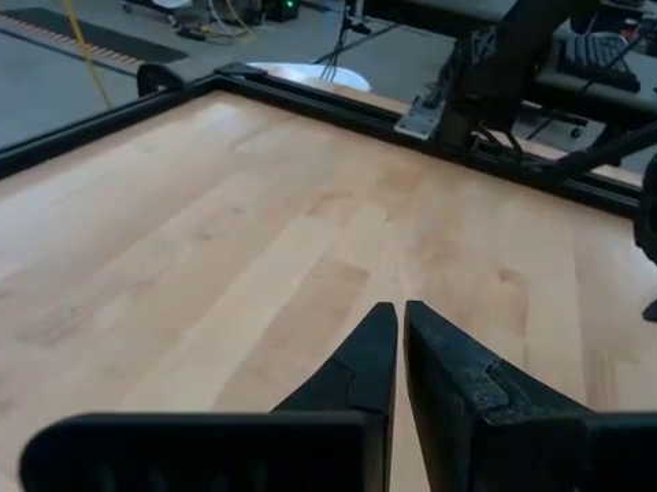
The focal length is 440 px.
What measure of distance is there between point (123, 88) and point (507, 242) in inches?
114.98

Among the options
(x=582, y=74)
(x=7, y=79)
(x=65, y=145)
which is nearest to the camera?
(x=65, y=145)

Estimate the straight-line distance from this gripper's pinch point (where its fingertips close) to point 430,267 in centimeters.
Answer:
31.3

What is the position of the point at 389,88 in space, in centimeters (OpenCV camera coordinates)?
(41.7, -107.6, 300.6)

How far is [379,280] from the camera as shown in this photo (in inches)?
15.19

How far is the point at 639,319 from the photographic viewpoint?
1.282 ft

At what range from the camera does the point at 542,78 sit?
0.821 meters

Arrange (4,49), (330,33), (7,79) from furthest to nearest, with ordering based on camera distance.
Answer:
(330,33) > (4,49) > (7,79)

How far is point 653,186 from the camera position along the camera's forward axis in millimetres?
231

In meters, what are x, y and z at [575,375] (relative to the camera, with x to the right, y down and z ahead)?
(0.191, 0.100, 0.327)

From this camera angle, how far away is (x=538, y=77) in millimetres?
825

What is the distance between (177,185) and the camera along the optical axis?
1.524 feet

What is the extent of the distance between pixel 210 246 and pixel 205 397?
0.151 m

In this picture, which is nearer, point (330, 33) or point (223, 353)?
point (223, 353)

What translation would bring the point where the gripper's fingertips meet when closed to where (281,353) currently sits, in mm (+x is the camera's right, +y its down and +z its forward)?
(-50, 55, 204)

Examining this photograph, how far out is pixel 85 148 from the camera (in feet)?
1.623

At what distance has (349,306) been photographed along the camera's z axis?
0.356 meters

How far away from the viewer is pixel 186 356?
0.301 meters

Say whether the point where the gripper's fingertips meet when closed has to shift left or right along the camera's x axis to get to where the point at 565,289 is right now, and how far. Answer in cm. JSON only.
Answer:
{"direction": "right", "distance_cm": 21.1}

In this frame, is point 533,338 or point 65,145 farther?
point 65,145

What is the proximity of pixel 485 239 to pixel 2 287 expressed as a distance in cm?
42.0

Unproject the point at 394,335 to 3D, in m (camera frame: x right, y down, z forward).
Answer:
(0.013, 0.017, 0.084)

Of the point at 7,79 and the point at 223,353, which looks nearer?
the point at 223,353

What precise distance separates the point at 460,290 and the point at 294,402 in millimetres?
351

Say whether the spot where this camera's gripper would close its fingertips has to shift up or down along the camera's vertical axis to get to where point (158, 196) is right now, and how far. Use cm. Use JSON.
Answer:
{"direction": "up", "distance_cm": 6.9}

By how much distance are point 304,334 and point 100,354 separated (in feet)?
0.438

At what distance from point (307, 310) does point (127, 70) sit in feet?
10.671
